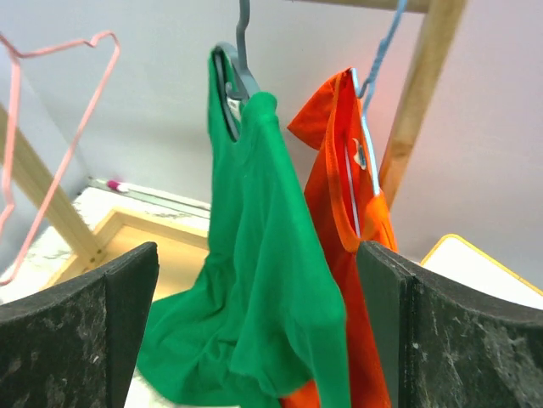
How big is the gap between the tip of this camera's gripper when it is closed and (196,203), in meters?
0.711

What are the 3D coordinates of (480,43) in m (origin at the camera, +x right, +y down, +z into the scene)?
(0.253, -0.197, 0.402)

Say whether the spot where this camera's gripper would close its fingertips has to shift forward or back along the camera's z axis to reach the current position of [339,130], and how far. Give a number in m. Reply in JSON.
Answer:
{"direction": "forward", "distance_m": 0.196}

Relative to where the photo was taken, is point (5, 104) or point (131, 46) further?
point (5, 104)

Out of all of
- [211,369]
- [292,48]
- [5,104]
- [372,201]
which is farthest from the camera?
[5,104]

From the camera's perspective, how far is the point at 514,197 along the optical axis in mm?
535

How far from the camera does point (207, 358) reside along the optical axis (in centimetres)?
51.3

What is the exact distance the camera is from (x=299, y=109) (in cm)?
54.7

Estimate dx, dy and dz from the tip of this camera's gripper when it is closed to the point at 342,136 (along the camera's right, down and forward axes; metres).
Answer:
(0.079, -0.090, 0.197)

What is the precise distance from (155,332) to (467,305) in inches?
22.60

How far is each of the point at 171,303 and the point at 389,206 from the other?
0.477 meters

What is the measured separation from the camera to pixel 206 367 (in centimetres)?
51.8

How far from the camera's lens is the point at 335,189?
1.115ft

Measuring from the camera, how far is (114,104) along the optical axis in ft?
2.295

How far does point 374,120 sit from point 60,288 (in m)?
0.503

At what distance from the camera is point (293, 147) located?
0.617m

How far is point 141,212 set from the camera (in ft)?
2.460

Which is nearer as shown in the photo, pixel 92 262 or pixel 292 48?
pixel 292 48

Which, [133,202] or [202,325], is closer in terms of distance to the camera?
[202,325]

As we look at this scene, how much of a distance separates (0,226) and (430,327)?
34.76 inches

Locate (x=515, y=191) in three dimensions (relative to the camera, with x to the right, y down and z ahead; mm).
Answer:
(387, -22, 527)

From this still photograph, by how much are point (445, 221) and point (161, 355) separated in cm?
55.5

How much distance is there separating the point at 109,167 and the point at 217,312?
52.7 centimetres

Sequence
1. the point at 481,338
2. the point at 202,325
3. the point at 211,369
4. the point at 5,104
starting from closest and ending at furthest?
the point at 481,338, the point at 211,369, the point at 202,325, the point at 5,104

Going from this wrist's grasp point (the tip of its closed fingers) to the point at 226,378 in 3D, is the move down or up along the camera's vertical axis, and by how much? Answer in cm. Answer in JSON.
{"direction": "down", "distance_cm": 24.4}

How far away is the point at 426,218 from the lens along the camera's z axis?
24.83 inches

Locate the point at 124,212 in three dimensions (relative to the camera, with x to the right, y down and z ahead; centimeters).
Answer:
(-33.5, 1.7, 75.0)
